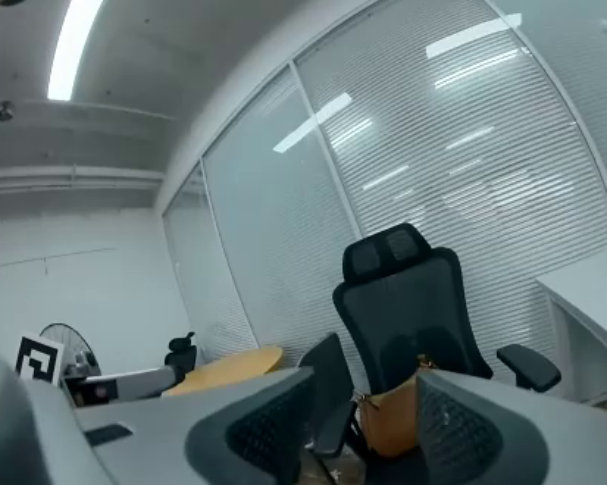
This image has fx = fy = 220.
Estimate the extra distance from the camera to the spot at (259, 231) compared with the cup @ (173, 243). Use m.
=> no cup visible
At which pixel can you see a chair, and how far away, in m?
=> (413, 312), 0.741 m
Depth to the spot at (163, 243), please. Use m.
=> 2.561
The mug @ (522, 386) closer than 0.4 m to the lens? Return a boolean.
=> no mug in view
